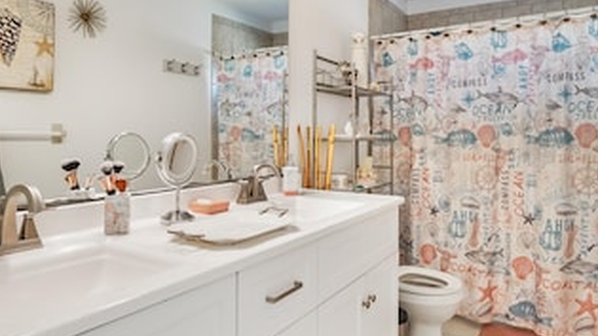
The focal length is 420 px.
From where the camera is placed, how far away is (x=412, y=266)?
265cm

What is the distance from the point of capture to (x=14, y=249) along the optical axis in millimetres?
1032

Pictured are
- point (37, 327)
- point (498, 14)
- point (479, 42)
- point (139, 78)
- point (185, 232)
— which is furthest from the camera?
point (498, 14)

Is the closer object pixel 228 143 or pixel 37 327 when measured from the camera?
pixel 37 327

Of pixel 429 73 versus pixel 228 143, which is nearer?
pixel 228 143

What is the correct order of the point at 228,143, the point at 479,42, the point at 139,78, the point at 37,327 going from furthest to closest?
the point at 479,42, the point at 228,143, the point at 139,78, the point at 37,327

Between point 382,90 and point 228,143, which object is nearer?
point 228,143

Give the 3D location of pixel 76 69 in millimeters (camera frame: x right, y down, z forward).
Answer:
(-669, -302, 1243)

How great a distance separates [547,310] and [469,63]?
4.83 ft

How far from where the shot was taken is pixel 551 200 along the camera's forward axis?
2415 mm

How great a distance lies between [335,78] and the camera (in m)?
2.47

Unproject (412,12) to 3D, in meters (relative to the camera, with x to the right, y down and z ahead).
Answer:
(0.98, -1.36, 3.60)

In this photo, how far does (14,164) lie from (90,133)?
0.75 ft

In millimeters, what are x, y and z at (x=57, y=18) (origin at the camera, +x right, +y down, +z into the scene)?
(-699, -438, 1185)

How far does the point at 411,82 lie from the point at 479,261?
3.85 ft

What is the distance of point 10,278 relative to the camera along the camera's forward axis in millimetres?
931

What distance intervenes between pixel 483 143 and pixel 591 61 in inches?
27.0

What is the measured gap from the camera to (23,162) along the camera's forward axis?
1.13 meters

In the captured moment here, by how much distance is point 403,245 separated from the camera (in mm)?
2837

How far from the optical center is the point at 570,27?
230 centimetres

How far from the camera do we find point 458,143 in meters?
2.62

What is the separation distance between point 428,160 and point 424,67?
0.59m

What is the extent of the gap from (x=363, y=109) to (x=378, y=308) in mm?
1520
